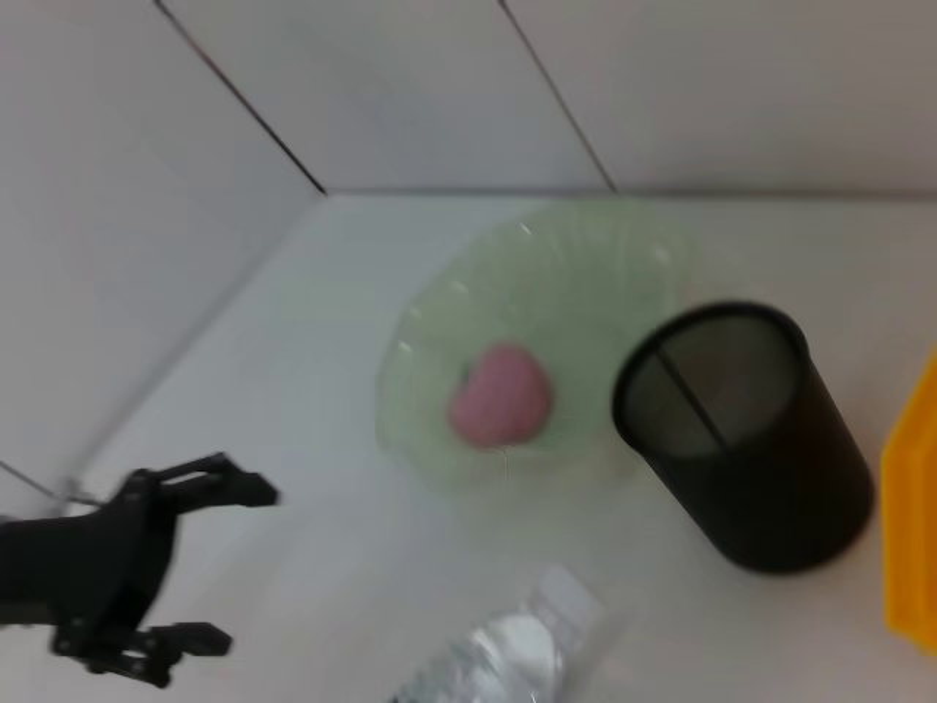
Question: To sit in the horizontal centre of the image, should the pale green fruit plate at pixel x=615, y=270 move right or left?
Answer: left

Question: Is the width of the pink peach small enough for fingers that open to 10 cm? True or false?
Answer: true

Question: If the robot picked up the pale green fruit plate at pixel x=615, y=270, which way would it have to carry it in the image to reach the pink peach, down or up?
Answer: down

